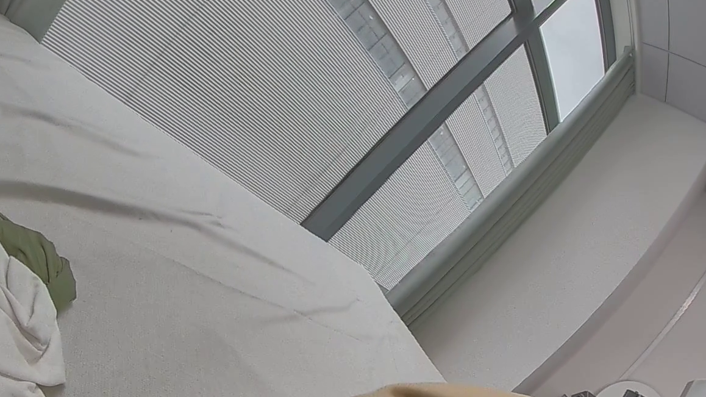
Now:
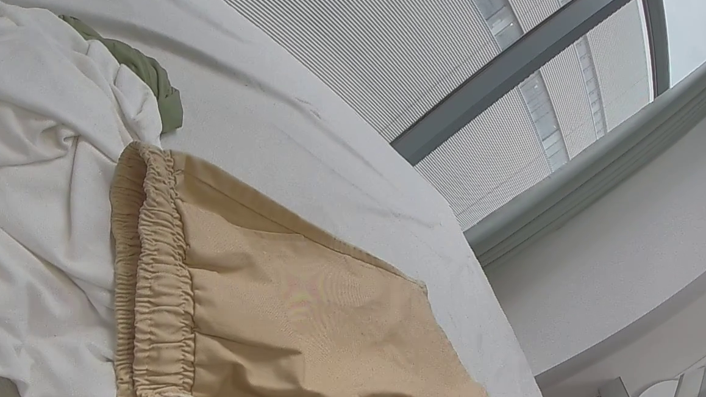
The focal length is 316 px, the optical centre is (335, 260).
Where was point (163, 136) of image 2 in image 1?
[60, 317]
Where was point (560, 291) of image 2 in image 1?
[489, 330]
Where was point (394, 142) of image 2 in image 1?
[308, 218]
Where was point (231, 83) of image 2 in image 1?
[126, 222]
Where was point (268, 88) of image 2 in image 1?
[165, 213]
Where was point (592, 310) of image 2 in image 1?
[523, 340]
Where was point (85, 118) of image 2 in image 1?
out of view
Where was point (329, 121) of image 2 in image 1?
[232, 227]
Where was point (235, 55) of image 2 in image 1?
[130, 183]
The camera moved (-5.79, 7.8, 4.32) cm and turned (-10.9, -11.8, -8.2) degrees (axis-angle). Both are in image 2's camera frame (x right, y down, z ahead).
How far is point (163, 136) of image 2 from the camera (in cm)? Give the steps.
Match in image 1: (60, 317)
Lens distortion: too large to triangulate
Estimated depth ≈ 25.6 cm
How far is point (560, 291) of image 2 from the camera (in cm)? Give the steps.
Match in image 1: (489, 330)
Lens distortion: too large to triangulate
Estimated depth ≈ 170.1 cm
